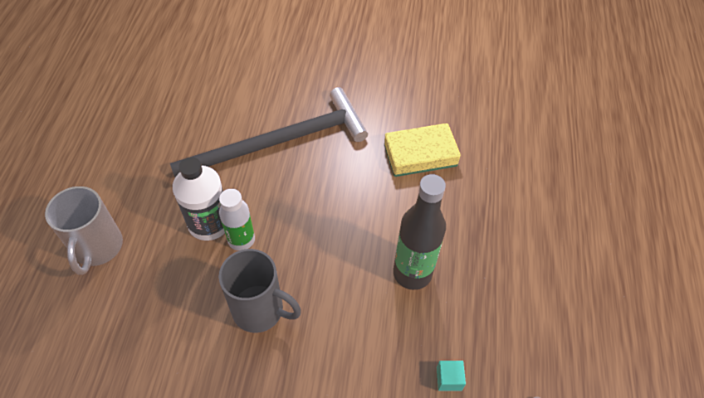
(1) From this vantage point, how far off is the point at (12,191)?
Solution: The depth is 97.9 centimeters.
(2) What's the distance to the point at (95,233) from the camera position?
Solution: I'd say 85.2 centimeters.
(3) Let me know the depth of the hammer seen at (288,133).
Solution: 102.7 centimeters or so.
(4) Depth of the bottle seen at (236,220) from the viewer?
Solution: Its depth is about 85.7 centimeters.
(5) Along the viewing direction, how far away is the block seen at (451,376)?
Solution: Roughly 79.4 centimeters.
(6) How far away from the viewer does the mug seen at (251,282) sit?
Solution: Looks like 87.7 centimeters.
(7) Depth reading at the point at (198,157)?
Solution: The point at (198,157) sits about 99.1 centimeters away.
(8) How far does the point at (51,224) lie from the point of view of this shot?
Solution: Maybe 82.9 centimeters.
